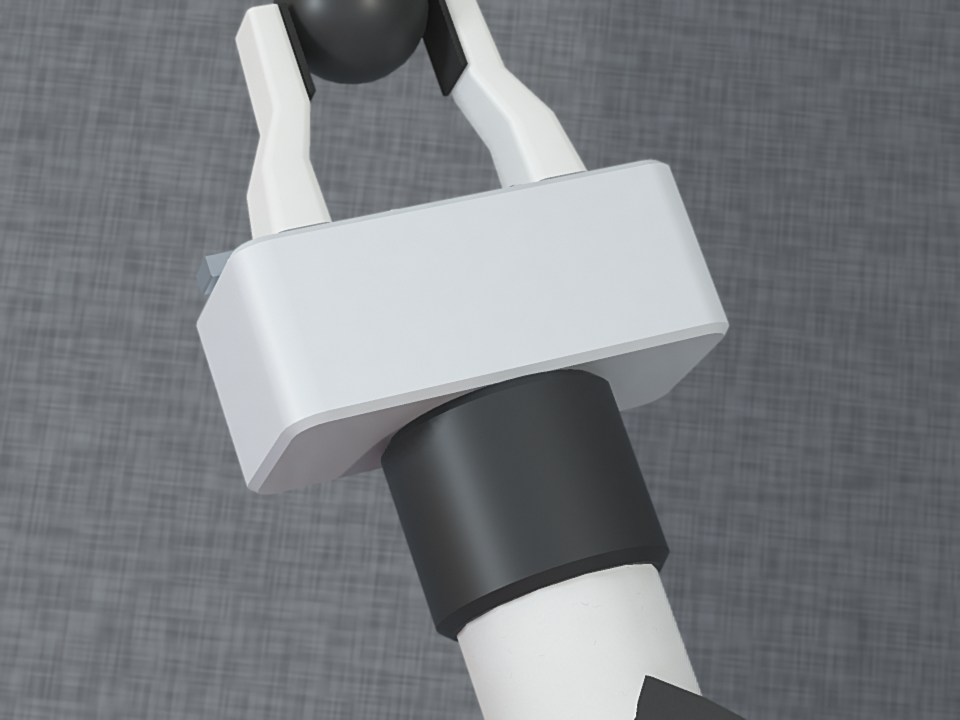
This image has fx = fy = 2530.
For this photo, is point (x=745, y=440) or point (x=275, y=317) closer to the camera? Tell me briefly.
Point (x=275, y=317) is closest.
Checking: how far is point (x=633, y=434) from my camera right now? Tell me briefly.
About 158.5 cm from the camera.
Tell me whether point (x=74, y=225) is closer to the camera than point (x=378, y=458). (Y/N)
N
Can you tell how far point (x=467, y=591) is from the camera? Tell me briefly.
Estimated at 60.8 cm.
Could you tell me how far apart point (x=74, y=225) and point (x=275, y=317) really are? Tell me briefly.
Looks like 104.9 cm.
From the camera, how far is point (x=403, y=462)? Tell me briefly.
Maybe 62.3 cm.
